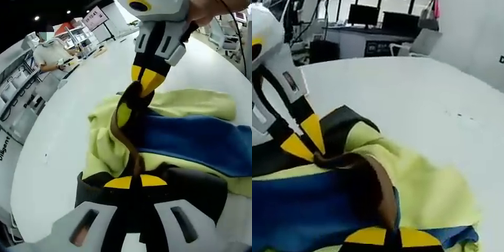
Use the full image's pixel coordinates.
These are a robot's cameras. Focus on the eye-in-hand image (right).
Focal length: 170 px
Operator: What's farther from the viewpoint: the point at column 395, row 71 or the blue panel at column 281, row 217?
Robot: Looks like the point at column 395, row 71.
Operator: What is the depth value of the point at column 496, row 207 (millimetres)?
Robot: It's about 174 millimetres away.
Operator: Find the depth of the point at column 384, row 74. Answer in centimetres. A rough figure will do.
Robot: Estimated at 53 centimetres.
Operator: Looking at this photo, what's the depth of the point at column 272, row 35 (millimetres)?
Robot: Roughly 118 millimetres from the viewpoint.
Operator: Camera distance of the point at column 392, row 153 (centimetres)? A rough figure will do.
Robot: Approximately 18 centimetres.
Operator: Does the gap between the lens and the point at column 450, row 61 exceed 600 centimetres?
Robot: no
